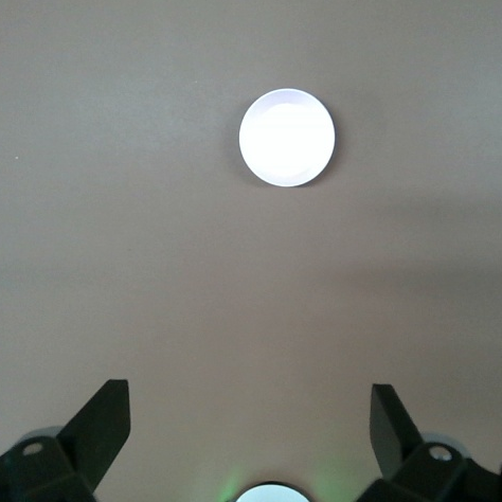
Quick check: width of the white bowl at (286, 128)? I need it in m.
I'd estimate 0.124 m.
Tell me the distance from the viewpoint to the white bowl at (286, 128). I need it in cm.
Close to 54.4 cm.
